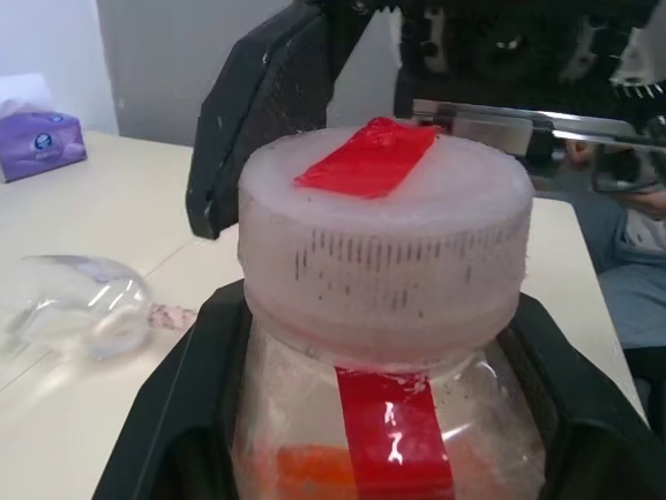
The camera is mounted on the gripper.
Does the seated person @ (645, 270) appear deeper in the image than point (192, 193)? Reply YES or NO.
YES
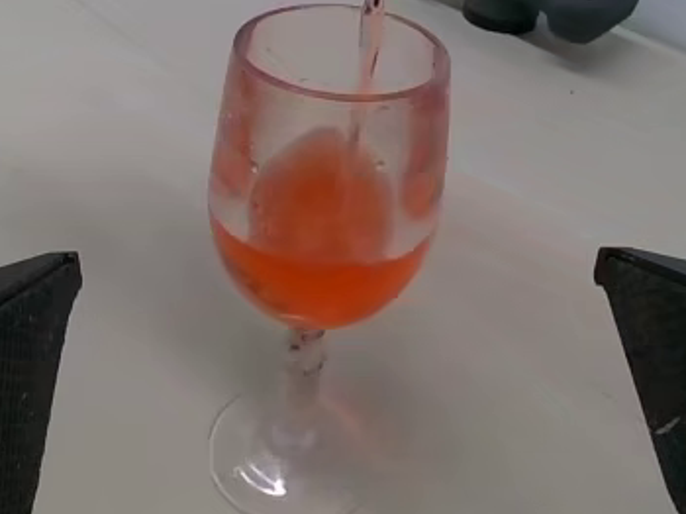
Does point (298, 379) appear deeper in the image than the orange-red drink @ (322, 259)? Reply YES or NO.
YES
